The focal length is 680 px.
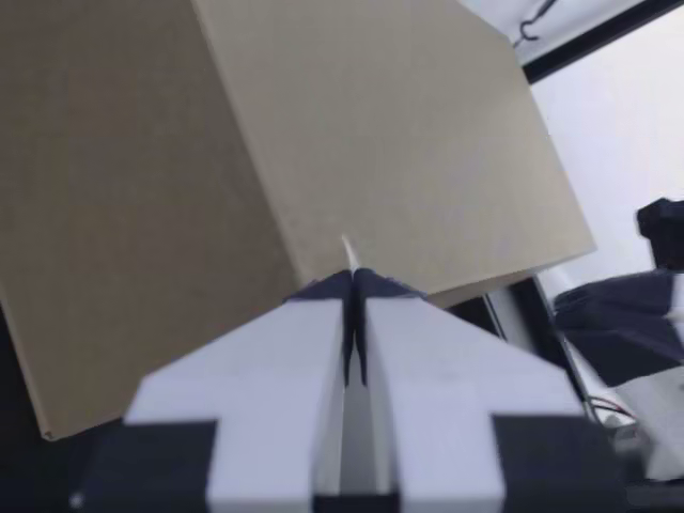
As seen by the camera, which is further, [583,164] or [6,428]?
[583,164]

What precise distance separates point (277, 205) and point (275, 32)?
0.223 feet

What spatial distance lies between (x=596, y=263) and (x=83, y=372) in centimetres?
64.0

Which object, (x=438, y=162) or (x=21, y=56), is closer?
(x=21, y=56)

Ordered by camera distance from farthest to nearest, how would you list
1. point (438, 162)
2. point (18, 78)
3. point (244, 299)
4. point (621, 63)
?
point (621, 63), point (438, 162), point (18, 78), point (244, 299)

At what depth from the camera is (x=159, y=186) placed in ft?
0.638

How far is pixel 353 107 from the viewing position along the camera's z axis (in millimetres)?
242

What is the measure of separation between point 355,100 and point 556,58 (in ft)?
1.641

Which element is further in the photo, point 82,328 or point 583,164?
point 583,164

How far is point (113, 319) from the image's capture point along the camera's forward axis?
8.20 inches

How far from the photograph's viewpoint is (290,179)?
18.9 cm

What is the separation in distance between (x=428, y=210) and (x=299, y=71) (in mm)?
76

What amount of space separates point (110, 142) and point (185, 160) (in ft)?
0.098

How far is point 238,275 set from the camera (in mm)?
183

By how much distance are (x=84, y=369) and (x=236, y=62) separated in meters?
0.108

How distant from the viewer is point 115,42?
0.199m

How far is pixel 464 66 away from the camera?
38.8 cm

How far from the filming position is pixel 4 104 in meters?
0.226

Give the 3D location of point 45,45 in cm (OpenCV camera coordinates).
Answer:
(-10.0, -6.5, 21.4)

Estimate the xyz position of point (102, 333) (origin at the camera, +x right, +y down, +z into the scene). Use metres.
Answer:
(-0.081, 0.025, 0.211)

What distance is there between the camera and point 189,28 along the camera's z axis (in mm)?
185

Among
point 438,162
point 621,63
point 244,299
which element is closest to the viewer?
point 244,299

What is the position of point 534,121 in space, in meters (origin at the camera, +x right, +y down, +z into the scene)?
(0.126, -0.097, 0.501)
